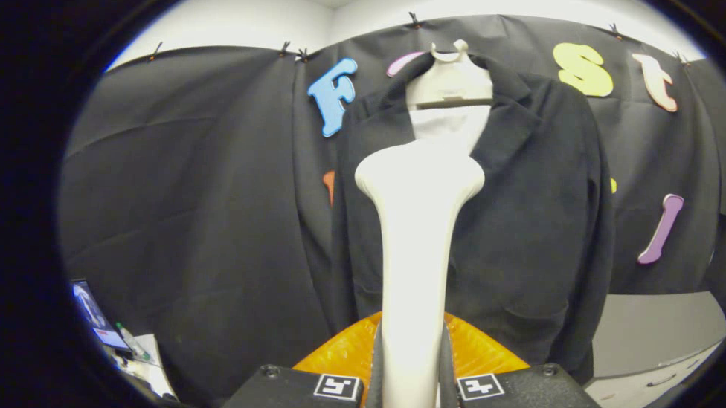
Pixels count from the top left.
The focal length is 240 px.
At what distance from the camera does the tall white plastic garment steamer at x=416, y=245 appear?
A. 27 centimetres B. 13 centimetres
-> B. 13 centimetres
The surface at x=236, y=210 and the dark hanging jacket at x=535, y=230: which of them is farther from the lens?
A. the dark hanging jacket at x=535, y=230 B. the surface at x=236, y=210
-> B. the surface at x=236, y=210
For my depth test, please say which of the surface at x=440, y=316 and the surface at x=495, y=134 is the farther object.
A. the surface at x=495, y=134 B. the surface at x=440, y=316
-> A. the surface at x=495, y=134
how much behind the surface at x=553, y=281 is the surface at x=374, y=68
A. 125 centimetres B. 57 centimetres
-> B. 57 centimetres
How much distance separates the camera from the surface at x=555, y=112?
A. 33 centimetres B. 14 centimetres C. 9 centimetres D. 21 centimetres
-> D. 21 centimetres
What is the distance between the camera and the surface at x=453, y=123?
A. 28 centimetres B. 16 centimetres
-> A. 28 centimetres
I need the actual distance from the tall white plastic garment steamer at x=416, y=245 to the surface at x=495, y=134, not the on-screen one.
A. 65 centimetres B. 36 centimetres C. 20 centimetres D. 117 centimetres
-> C. 20 centimetres
